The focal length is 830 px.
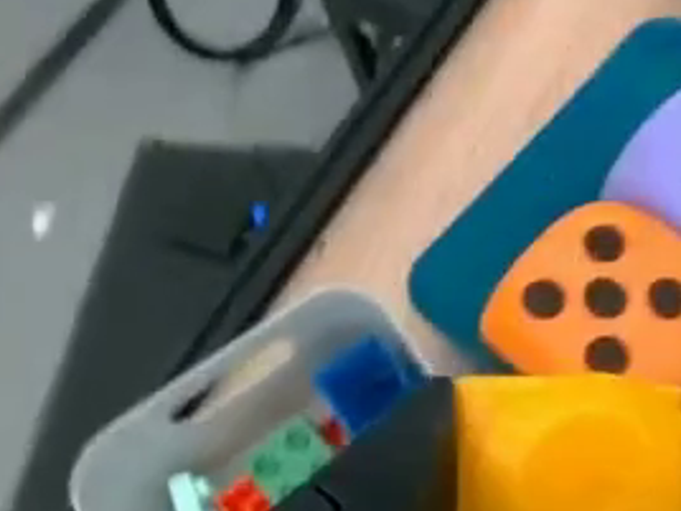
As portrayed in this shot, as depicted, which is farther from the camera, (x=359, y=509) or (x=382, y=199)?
(x=382, y=199)

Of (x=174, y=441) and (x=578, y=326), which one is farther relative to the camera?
(x=174, y=441)

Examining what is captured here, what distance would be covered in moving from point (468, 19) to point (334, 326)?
22.4 centimetres

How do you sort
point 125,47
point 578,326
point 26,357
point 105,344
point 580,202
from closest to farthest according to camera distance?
point 578,326 → point 580,202 → point 105,344 → point 26,357 → point 125,47

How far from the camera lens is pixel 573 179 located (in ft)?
1.166

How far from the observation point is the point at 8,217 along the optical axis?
1.623m

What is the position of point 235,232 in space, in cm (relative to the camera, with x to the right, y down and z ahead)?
(-10.2, -2.3, 86.7)

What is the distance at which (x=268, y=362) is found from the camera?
1.171 ft

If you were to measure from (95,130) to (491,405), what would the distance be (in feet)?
5.426

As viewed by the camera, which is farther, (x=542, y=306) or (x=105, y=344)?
(x=105, y=344)

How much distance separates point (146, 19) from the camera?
1747mm

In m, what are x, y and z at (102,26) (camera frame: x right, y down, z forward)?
(-0.469, -0.464, 1.770)

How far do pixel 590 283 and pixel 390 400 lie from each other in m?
0.091

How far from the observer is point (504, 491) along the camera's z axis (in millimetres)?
84

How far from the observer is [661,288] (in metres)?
0.296

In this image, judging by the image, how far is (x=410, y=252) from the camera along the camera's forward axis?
0.424 m

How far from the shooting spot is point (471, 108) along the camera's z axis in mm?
451

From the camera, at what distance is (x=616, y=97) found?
0.362m

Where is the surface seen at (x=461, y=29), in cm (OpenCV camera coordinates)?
(7.1, -13.1, 47.2)

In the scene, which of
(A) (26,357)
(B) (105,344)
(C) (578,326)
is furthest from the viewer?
(A) (26,357)

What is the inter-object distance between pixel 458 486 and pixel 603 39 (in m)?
0.408

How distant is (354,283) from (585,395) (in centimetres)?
34.1

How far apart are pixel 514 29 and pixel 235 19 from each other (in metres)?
1.281
